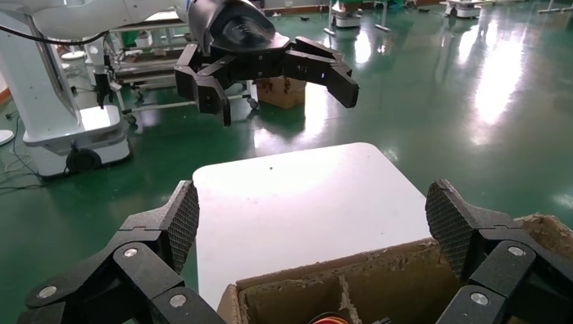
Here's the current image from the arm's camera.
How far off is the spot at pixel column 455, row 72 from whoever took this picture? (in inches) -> 163.7 in.
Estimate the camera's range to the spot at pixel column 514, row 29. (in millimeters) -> 5830 mm.
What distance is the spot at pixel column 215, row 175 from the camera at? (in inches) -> 40.5 in.
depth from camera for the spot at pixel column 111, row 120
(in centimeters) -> 257.6 cm.
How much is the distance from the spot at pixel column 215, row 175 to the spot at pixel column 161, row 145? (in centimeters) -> 200.5 cm.
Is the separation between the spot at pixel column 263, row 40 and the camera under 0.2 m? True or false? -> False.
